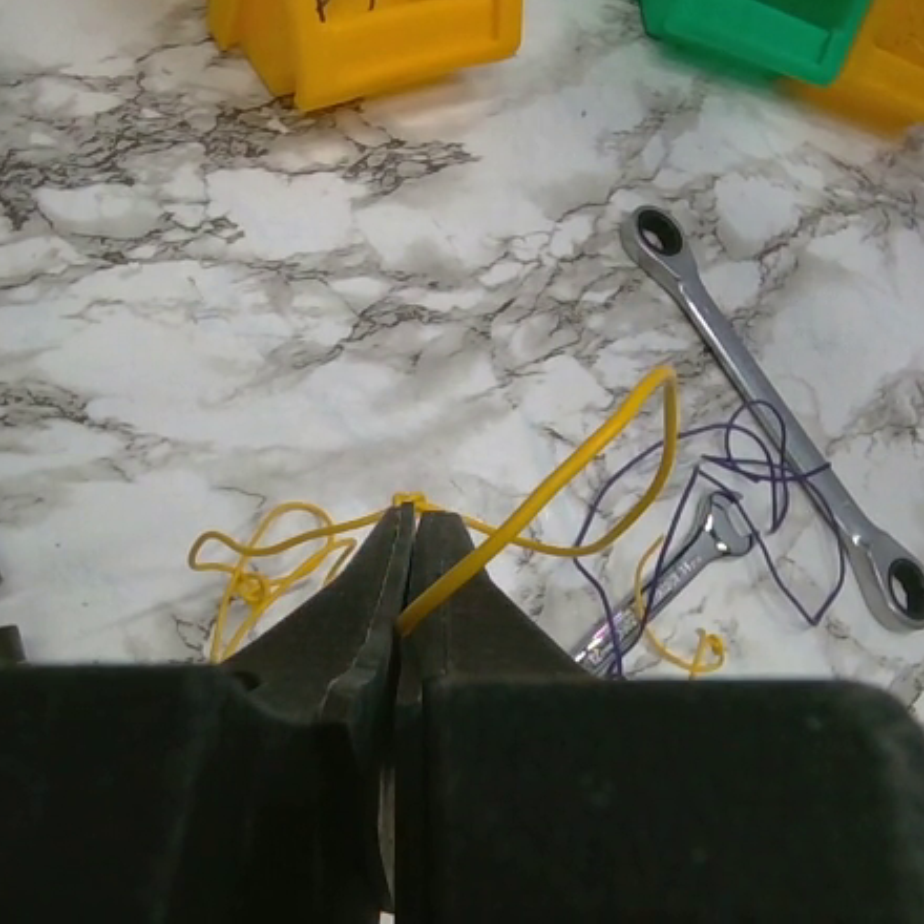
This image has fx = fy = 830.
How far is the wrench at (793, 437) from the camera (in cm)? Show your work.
True span ≈ 23.0 cm
Edge pixels: (638, 209), (922, 626)
Span in the image = √((922 − 638)² + (626 − 209)²) = 505 px
Distance from the camera = focal length × true span ÷ span in the image = 830 × 23.0 ÷ 505 = 37.8 cm
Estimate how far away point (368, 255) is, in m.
0.327
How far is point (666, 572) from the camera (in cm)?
32.7
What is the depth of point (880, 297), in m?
0.469
